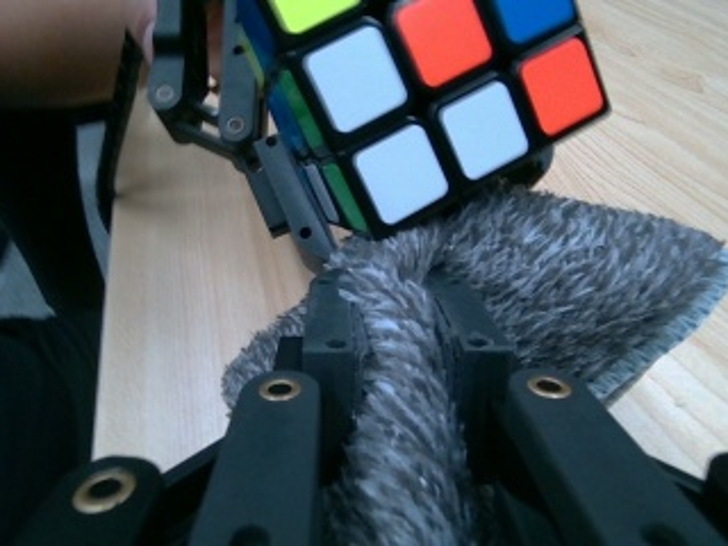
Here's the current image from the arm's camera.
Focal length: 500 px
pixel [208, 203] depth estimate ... 12 inches.
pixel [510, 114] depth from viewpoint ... 4 inches.
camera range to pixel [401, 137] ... 4 inches.
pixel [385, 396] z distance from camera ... 3 inches.
